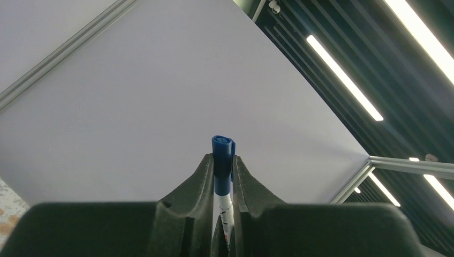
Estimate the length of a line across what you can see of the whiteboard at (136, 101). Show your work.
Actual size ≈ 106.8 cm
Edge pixels: (14, 102), (323, 100)
Size in pixels = √((323 − 14)² + (102 − 100)²) = 309 px
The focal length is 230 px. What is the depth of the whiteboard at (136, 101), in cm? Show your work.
Distance = focal length × actual size ÷ size in pixels = 230 × 106.8 ÷ 309 = 79.5 cm
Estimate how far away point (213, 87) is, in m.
0.826
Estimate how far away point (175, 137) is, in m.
0.805
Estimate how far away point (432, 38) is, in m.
1.640
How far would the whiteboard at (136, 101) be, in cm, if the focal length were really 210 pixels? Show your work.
Distance = focal length × actual size ÷ size in pixels = 210 × 106.8 ÷ 309 = 72.6 cm
